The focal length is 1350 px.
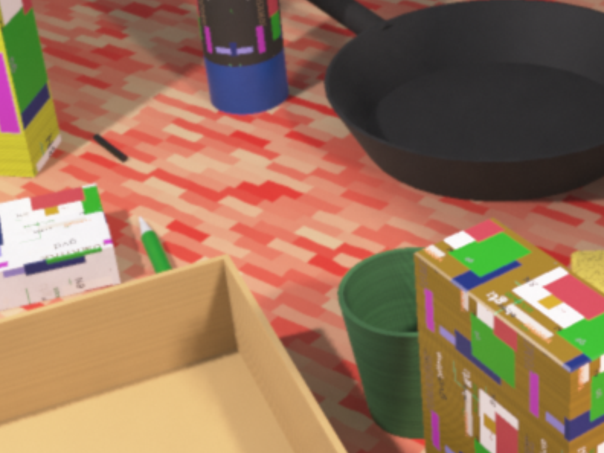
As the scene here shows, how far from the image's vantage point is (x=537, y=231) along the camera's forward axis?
838 millimetres

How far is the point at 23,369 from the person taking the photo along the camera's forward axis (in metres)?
0.721

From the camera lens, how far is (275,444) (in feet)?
2.284

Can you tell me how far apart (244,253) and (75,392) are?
0.511 feet

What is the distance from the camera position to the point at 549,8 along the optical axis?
1.007 m

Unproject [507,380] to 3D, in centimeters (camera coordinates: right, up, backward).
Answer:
(7.7, -5.8, -50.5)

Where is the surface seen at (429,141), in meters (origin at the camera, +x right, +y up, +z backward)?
(0.088, 0.059, -0.933)

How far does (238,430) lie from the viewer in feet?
2.321

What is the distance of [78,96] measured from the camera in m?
1.044

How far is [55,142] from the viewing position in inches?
38.49

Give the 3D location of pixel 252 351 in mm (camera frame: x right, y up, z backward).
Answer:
(-26, -67, -723)

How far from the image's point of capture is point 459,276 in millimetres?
515

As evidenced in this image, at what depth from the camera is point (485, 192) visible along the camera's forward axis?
86.0 cm
